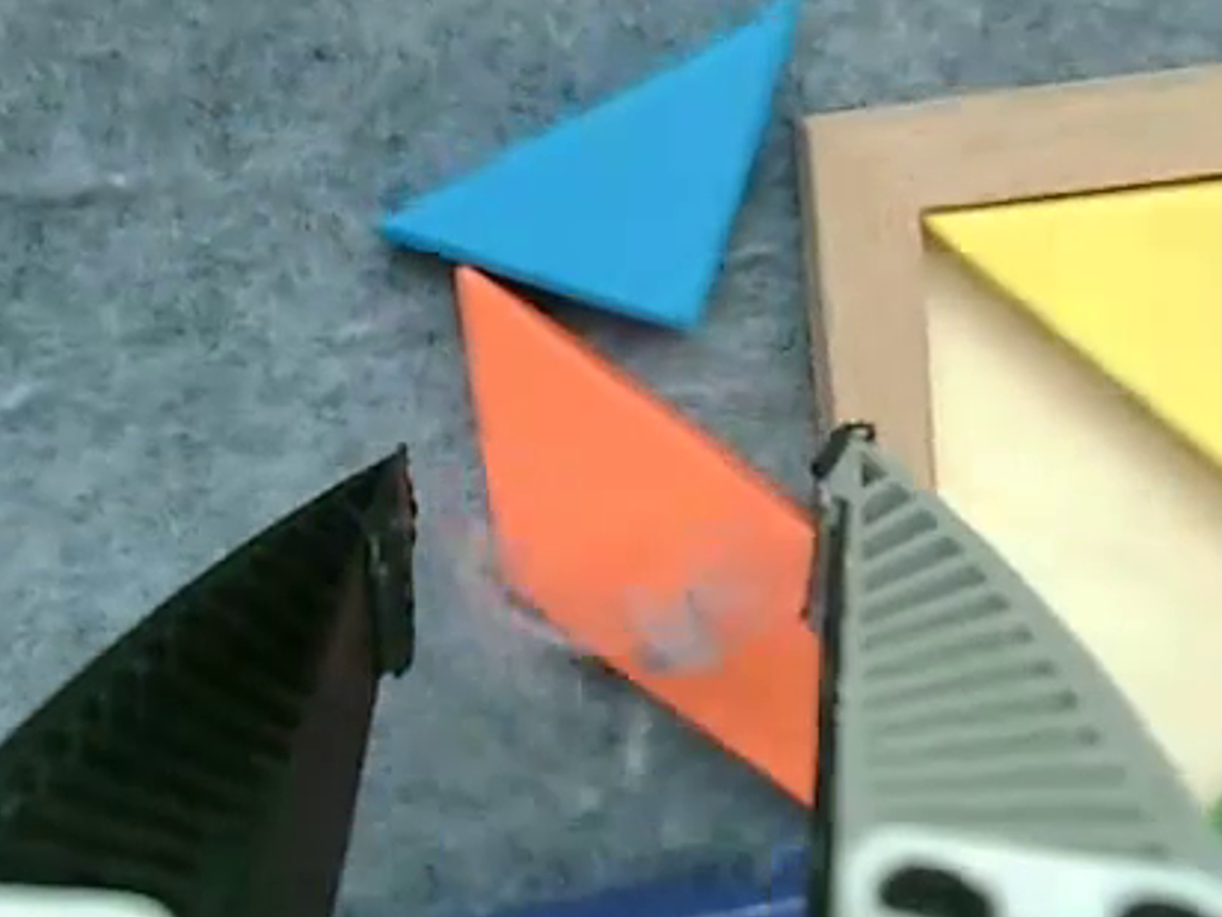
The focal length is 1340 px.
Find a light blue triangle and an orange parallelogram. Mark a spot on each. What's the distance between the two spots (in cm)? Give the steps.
Light blue triangle: pixel (621, 182), depth ≈ 13.2 cm
Orange parallelogram: pixel (651, 553), depth ≈ 14.0 cm
Difference across the image ≈ 3.8 cm
Depth difference = 14.0 − 13.2 = 0.8 cm
Distance = √(difference across the image² + depth difference²) = √(3.8² + 0.8²) = 3.9 cm
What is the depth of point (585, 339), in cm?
14.5
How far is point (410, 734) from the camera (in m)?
0.157
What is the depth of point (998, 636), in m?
0.096
